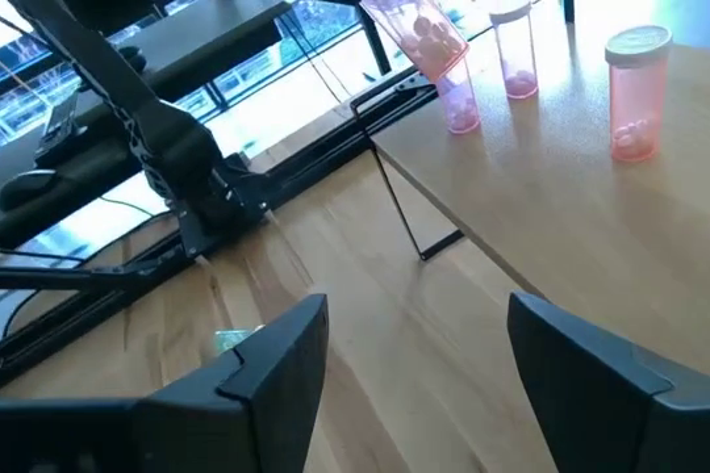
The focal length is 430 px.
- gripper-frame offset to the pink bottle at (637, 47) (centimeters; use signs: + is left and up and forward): -10.1, +6.8, +10.8
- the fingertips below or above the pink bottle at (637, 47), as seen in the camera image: below
